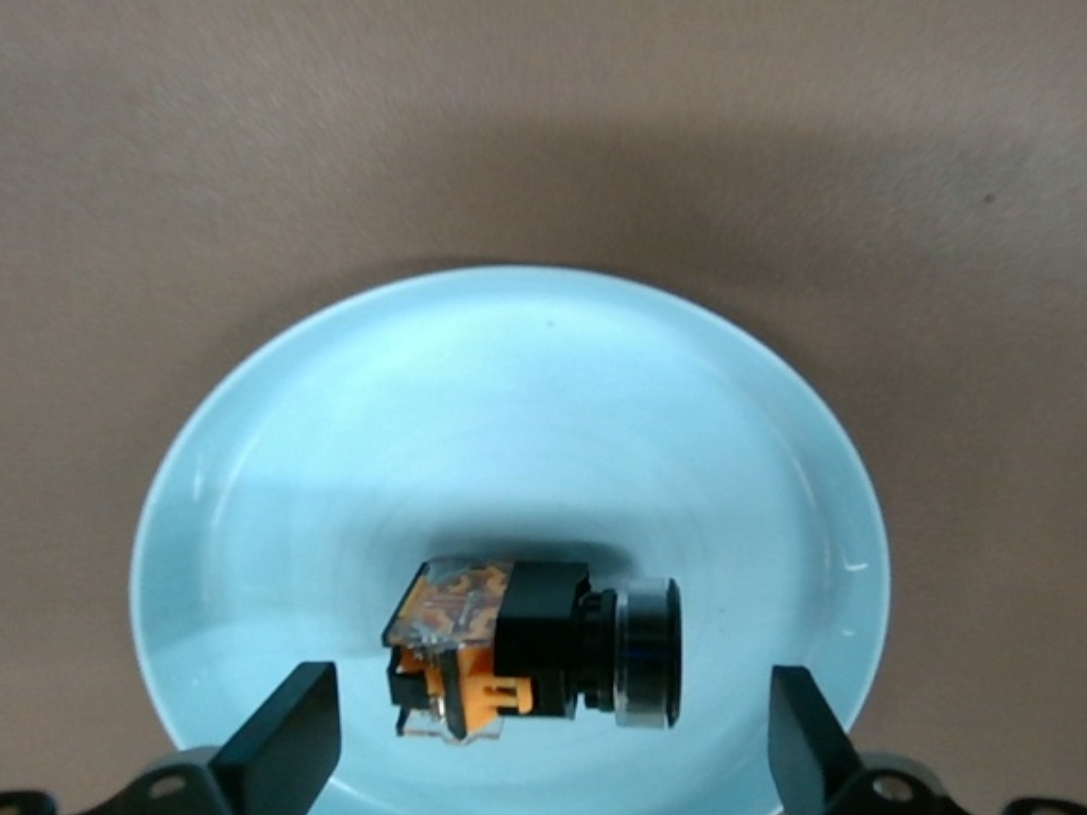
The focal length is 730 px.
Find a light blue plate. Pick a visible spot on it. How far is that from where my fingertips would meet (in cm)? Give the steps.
Where the fingertips would meet: pixel (554, 705), depth ≈ 16.4 cm
Light blue plate: pixel (495, 410), depth ≈ 17.7 cm
Ahead = object depth - fingertip depth = 17.7 - 16.4 = 1.3 cm
Right of the fingertips ≈ -1.5 cm
Down from the fingertips ≈ -6.7 cm
Total distance = √(ahead² + right² + down²) = √(1.3² + (-1.5)² + (-6.7)²) = 7.0 cm
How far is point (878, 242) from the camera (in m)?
0.17
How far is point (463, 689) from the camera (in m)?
0.16
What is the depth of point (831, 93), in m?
0.16
